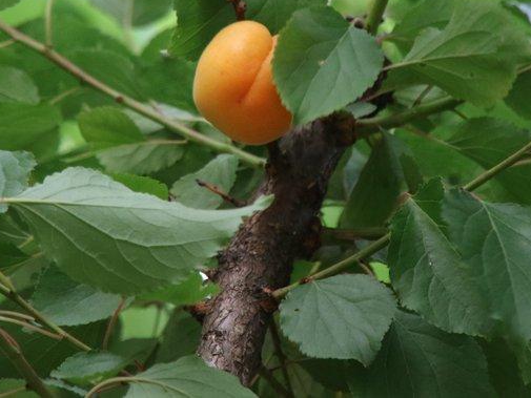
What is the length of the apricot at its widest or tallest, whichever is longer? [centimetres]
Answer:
4.3 centimetres.
